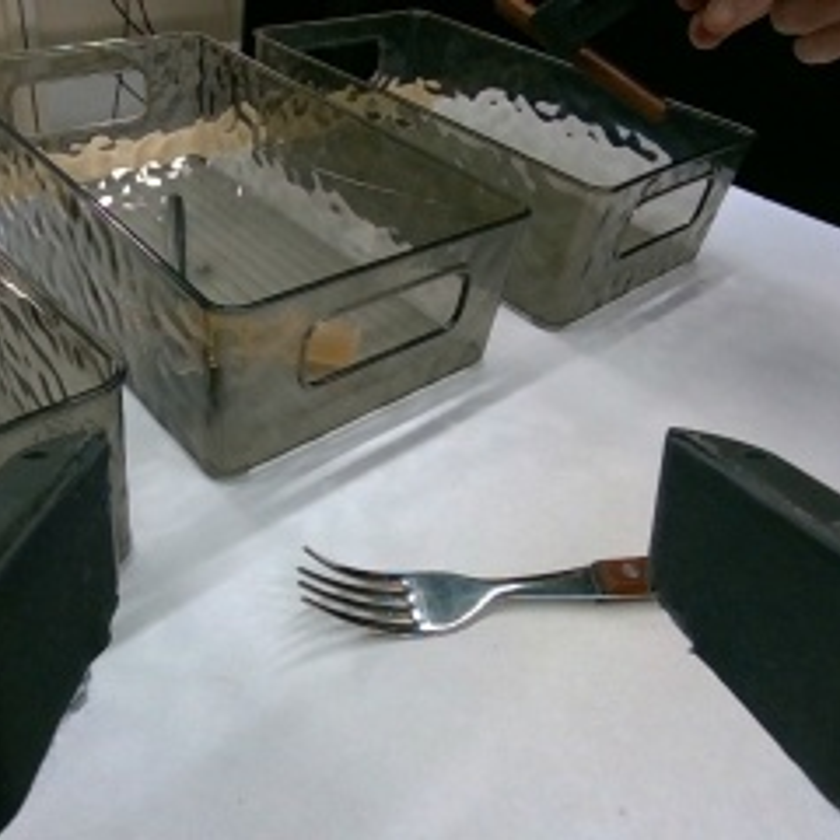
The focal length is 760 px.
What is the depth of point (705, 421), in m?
0.34
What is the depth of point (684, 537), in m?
0.09
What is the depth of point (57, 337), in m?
0.23
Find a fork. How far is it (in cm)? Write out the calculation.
Pixel: (393, 603)
Edges: (305, 589), (637, 600)
Size in the image = sqrt((637 - 305)^2 + (600 - 589)^2) = 332 px
Actual size ≈ 11.3 cm
Depth = focal length * actual size / size in the image = 760 * 11.3 / 332 = 25.9 cm
